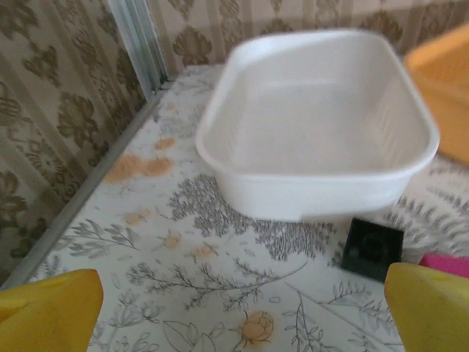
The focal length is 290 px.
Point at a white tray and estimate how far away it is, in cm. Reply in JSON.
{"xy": [316, 127], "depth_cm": 30.9}
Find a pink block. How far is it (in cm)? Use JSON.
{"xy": [453, 265], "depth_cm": 15.3}
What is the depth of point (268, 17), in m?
0.419
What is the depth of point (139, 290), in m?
0.201
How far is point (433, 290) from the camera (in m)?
0.072
